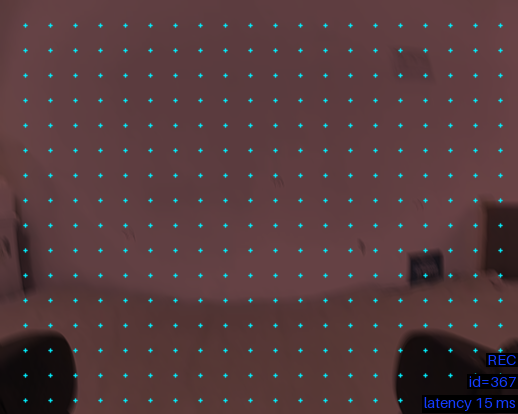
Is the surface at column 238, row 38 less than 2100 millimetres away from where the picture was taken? Yes.
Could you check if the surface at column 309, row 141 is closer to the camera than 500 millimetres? No.
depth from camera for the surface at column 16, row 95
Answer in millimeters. 1178 millimetres.
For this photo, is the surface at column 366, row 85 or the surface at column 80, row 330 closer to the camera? The surface at column 80, row 330.
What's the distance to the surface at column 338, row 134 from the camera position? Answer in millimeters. 1151 millimetres.
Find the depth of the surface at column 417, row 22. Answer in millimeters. 1119 millimetres.
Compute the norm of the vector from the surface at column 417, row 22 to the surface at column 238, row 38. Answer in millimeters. 900 millimetres.
